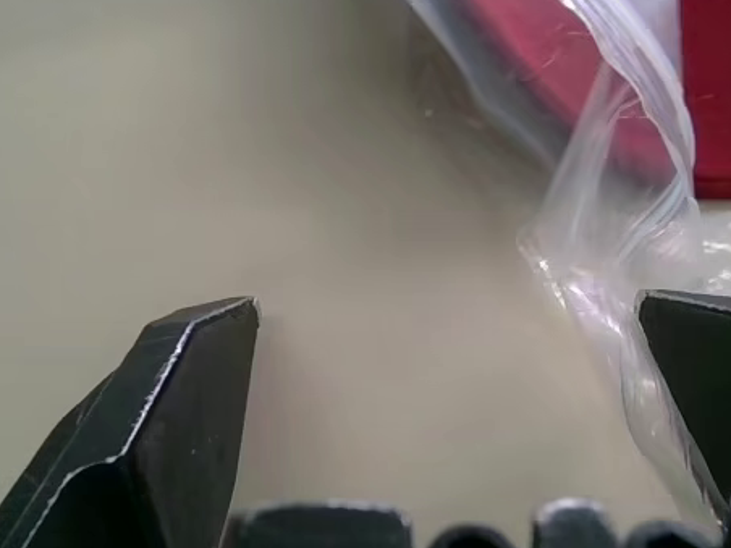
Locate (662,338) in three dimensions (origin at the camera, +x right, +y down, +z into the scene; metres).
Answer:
(0.045, 0.010, 0.093)

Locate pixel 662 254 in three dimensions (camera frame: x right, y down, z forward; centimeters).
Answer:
(5.5, -0.4, 11.4)

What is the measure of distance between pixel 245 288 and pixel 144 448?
5.6 cm

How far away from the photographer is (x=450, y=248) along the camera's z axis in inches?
4.87

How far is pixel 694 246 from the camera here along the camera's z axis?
11.5 centimetres

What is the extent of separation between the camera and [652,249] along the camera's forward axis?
113 millimetres

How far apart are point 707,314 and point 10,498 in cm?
8.1

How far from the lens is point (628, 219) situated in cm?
11.3

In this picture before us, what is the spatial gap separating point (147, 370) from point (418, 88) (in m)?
0.086

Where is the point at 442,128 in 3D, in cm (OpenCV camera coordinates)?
(1.6, -3.0, 13.1)

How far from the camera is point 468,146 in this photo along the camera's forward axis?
0.130m

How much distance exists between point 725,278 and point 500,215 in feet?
0.148

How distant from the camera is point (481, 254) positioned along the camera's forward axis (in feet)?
0.407

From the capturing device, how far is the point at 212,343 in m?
0.083

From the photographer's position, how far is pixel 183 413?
7.1 centimetres

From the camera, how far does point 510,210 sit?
5.02 inches

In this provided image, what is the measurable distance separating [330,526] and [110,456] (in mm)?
21
